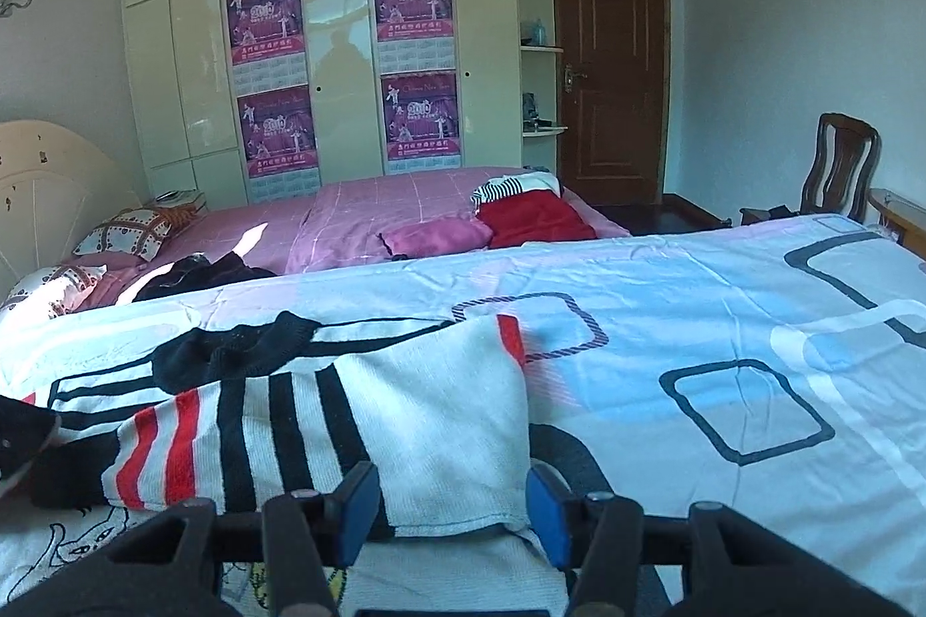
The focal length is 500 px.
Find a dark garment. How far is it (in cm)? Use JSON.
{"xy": [193, 272], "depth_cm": 100.6}
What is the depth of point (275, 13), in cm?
193.3
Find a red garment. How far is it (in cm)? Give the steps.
Position in the image: (534, 215)
Opposite edges: (483, 222), (578, 213)
Span in the image = sqrt((578 - 483)^2 + (222 - 213)^2) = 95 px
Actual span ≈ 26.4 cm
Depth = focal length * actual span / span in the image = 500 * 26.4 / 95 = 138.9 cm
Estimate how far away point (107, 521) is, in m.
0.25
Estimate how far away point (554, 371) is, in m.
0.37
